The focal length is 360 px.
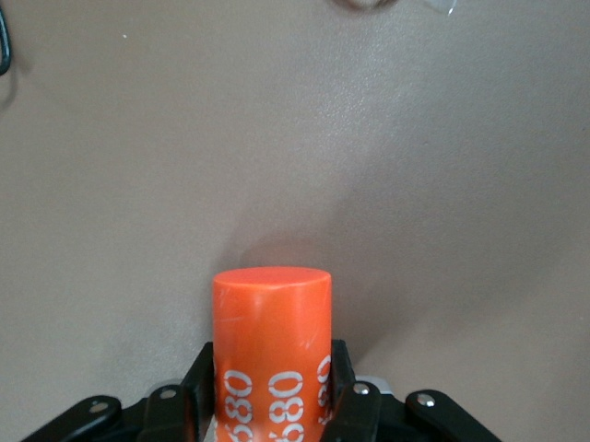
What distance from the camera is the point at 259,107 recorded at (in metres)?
0.160

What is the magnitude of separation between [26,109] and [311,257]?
0.485 ft

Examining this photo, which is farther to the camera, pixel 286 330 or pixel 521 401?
pixel 521 401

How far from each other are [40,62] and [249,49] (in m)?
0.097

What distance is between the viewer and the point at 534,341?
0.519 feet

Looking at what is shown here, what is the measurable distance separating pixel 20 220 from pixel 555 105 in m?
0.248

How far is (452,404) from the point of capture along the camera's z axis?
105 mm

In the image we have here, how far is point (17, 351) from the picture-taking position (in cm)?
16.5

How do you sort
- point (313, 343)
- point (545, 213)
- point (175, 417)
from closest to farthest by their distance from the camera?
point (175, 417)
point (313, 343)
point (545, 213)

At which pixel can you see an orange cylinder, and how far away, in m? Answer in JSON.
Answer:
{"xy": [273, 354], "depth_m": 0.116}

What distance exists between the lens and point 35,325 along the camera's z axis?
6.47 inches

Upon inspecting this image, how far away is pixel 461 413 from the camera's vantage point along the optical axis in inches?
3.96

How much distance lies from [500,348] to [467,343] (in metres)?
0.015

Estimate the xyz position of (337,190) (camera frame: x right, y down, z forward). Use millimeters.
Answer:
(18, -16, 160)

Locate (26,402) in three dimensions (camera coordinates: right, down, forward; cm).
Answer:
(-12.6, 8.3, 16.5)

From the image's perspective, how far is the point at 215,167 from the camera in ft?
0.529

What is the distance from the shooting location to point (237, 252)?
162 millimetres
